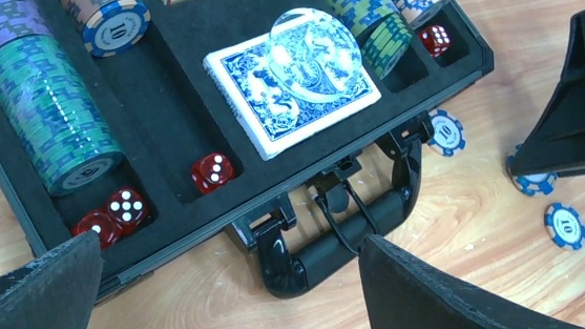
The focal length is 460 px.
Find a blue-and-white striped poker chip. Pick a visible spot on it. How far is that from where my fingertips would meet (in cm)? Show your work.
Where the fingertips would meet: pixel (229, 243), depth: about 14.9 cm
Blue-and-white striped poker chip: pixel (564, 225), depth: about 36.3 cm
Forward = object depth - fingertip depth = 36.3 - 14.9 = 21.4 cm
Right of the fingertips: about 26.8 cm
Down from the fingertips: about 1.1 cm
Distance = sqrt(forward^2 + right^2 + down^2) = sqrt(21.4^2 + 26.8^2 + 1.1^2) = 34.3 cm
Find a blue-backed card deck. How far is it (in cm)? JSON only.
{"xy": [279, 118], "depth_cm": 24.8}
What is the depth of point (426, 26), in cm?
34.0
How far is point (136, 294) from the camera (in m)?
0.255
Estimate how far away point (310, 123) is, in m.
0.253
